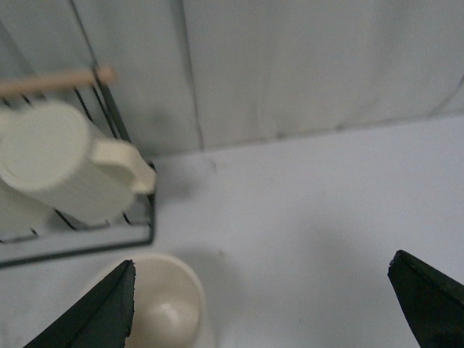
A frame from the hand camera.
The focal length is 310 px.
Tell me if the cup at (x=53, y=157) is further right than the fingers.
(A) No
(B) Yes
A
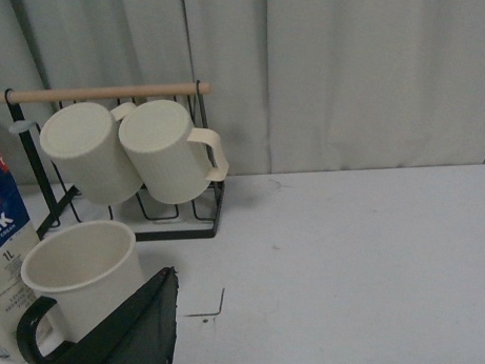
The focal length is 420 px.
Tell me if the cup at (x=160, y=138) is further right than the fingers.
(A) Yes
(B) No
B
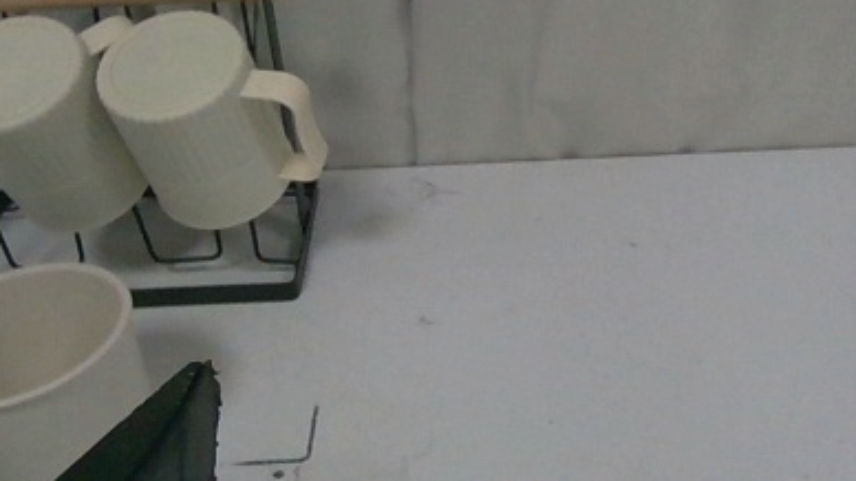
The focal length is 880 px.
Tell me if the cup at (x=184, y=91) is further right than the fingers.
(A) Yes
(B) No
B
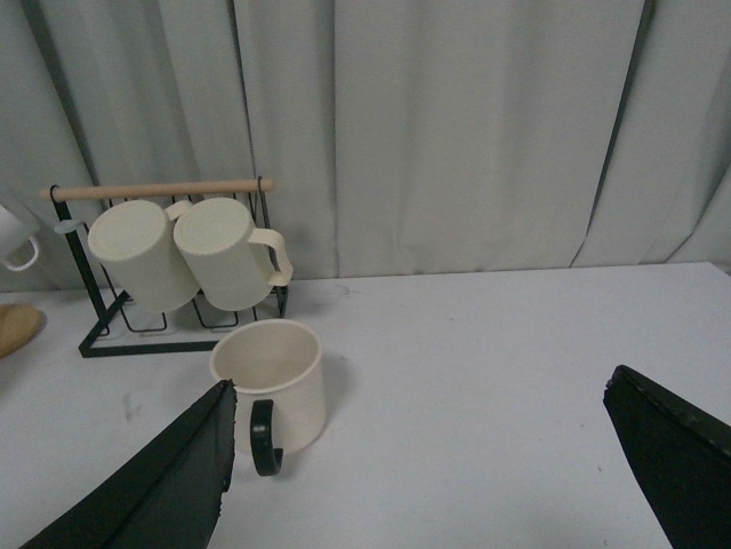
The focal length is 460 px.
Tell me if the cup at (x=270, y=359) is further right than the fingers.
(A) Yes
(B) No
B
